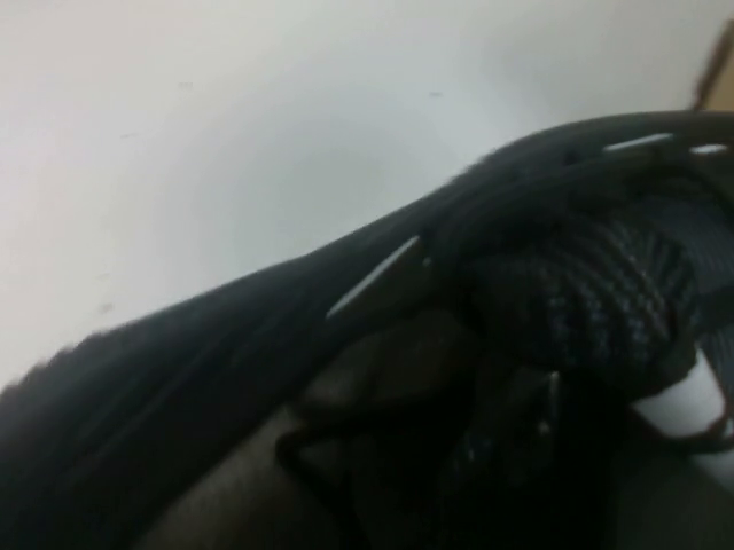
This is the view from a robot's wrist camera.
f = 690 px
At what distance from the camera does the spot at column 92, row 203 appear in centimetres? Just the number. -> 48.8
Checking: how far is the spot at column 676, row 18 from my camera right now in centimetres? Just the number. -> 41.0
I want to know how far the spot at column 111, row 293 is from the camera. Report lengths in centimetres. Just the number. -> 46.2
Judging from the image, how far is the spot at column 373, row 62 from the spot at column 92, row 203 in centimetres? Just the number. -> 21.8
